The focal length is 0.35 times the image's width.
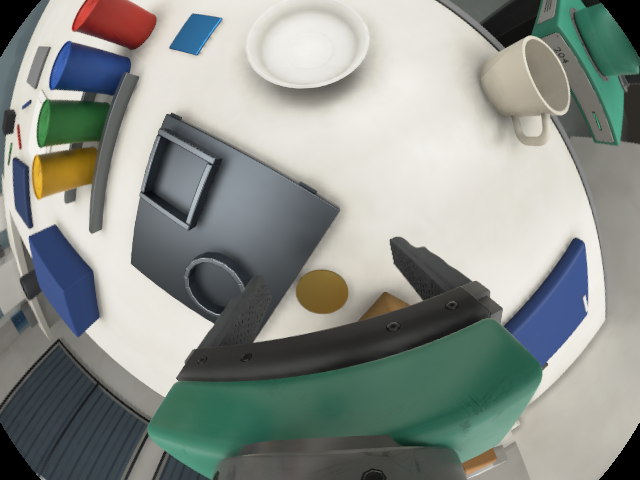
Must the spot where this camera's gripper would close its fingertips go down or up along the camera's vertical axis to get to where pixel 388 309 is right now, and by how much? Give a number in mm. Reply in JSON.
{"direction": "down", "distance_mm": 54}

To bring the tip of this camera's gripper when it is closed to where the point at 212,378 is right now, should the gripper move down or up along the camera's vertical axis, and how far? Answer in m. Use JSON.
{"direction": "down", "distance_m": 0.021}

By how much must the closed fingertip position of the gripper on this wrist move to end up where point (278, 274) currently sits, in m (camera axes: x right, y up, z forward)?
(-0.055, -0.015, 0.069)

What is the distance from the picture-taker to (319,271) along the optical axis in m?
0.261

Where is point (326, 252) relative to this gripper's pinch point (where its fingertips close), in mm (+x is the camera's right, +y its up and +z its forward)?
(1, 11, 72)

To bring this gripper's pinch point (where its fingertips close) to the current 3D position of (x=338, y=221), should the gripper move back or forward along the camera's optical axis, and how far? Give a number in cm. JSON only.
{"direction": "forward", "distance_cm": 5.8}

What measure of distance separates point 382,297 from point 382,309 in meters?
0.019

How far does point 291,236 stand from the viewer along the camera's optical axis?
0.235m

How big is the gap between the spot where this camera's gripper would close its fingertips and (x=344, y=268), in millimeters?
82

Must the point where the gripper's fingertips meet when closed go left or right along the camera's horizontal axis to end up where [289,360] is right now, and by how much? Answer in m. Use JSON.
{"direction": "left", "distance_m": 0.016}

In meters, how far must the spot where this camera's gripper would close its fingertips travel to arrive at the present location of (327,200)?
0.078

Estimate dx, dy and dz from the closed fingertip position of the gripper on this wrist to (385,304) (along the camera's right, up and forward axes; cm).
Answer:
(7.1, -5.1, 6.4)

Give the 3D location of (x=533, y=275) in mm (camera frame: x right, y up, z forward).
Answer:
(369, -61, 254)

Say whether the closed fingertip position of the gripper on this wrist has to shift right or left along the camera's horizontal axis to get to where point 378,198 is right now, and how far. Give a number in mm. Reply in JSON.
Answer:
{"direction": "right", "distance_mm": 56}

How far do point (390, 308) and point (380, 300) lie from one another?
0.094 feet

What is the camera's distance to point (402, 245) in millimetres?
153

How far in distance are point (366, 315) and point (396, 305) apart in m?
0.045

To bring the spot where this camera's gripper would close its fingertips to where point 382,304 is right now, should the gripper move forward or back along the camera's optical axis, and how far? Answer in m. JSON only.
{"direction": "forward", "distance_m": 0.070}

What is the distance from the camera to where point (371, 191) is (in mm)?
229

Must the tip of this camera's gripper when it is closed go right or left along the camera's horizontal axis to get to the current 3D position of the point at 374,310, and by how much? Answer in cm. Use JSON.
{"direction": "right", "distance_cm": 6.1}
